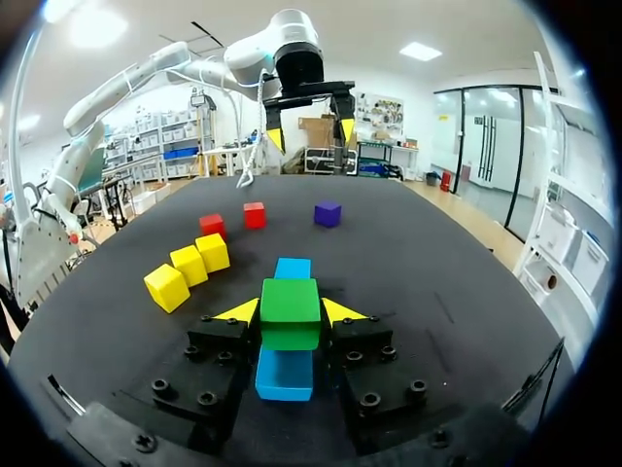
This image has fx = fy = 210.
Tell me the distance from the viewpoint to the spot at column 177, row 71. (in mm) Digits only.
413
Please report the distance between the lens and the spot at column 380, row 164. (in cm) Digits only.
380.2
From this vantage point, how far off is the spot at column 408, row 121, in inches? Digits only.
146.6
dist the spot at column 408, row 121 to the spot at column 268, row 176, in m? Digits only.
4.647
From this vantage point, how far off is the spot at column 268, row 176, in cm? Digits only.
60.1
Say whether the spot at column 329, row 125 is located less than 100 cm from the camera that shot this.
no
